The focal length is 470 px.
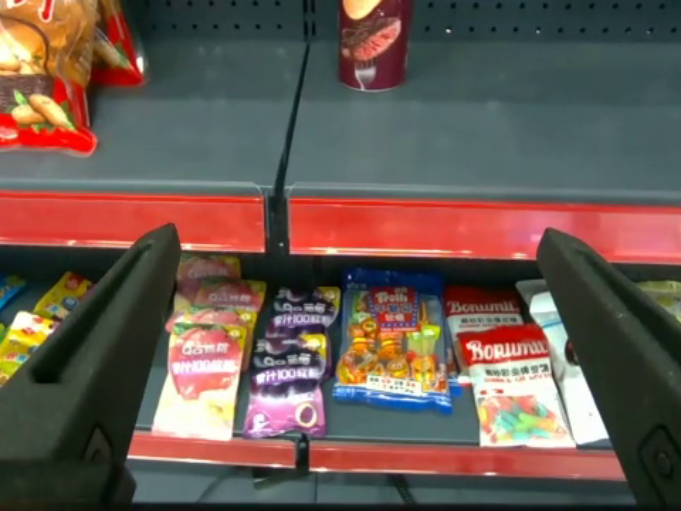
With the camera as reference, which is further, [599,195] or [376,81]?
[376,81]

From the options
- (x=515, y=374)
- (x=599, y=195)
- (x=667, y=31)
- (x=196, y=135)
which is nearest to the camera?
(x=599, y=195)

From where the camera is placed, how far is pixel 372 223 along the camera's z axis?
1.035 feet

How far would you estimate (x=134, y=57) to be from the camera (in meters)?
0.45

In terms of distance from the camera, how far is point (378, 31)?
39.6cm

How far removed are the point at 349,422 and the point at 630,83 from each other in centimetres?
48.7

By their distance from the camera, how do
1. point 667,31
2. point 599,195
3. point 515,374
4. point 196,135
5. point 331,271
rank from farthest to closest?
point 331,271
point 515,374
point 667,31
point 196,135
point 599,195

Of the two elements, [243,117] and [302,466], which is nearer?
[243,117]

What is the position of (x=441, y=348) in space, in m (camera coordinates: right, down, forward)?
(0.142, 0.132, 0.656)

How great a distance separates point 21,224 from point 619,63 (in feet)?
1.86

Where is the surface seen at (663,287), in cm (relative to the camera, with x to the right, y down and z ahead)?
(51.8, 5.2, 75.6)

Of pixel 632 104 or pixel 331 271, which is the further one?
pixel 331 271

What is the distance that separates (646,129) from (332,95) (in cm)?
26.0

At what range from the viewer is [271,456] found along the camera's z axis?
0.59m

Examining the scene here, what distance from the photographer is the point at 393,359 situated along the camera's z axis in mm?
636

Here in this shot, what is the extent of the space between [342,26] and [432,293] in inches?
16.95

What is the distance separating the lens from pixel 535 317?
2.202ft

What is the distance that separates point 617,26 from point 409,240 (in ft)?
1.29

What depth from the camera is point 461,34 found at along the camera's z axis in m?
0.52

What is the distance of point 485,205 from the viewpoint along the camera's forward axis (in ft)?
1.01

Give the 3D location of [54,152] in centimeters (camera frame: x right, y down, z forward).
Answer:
(-22.5, -8.1, 35.8)

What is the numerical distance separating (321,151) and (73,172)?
183 millimetres

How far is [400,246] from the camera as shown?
0.32 metres
